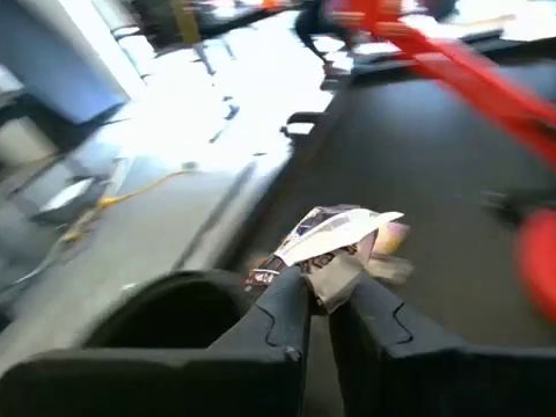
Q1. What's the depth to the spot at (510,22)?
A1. ~603mm

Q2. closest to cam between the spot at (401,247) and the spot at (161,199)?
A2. the spot at (401,247)

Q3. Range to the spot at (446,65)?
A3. ~242mm

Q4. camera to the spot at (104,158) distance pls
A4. ~3728mm

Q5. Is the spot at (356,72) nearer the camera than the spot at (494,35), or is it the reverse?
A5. the spot at (494,35)

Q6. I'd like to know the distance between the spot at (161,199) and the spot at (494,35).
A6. ~2529mm

